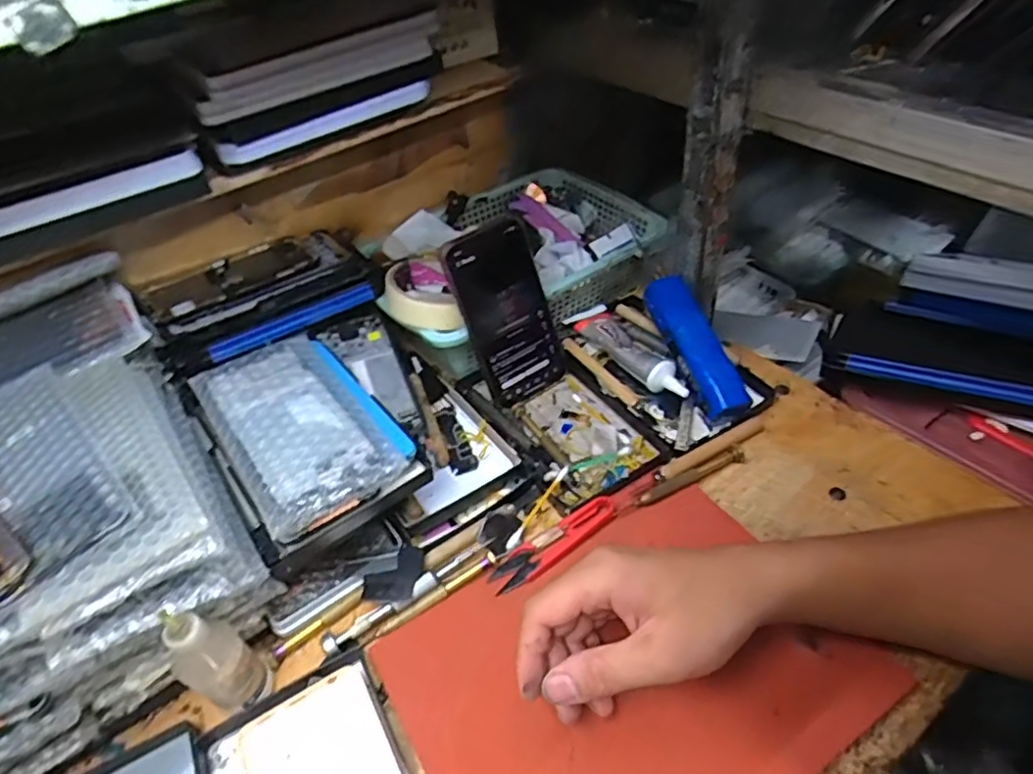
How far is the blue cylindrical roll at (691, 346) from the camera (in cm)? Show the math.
Opposite edges: (657, 278), (736, 416)
Physical size across the line of sight ≈ 13.4 cm
Apparent size = √((736 - 657)² + (416 - 278)²) = 159 px
Focal length ≈ 630 px
Distance from the camera = focal length · physical size / apparent size = 630 · 13.4 / 159 = 53.1 cm
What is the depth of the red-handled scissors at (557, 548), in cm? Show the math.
Opposite edges: (491, 581), (612, 501)
Physical size across the line of sight ≈ 10.3 cm
Apparent size = √((612 - 491)² + (581 - 501)²) = 145 px
Distance from the camera = focal length · physical size / apparent size = 630 · 10.3 / 145 = 44.8 cm
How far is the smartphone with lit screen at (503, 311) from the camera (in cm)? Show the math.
Opposite edges: (476, 229), (536, 394)
Physical size across the line of sight ≈ 14.6 cm
Apparent size = √((536 - 476)² + (394 - 229)²) = 176 px
Distance from the camera = focal length · physical size / apparent size = 630 · 14.6 / 176 = 52.3 cm
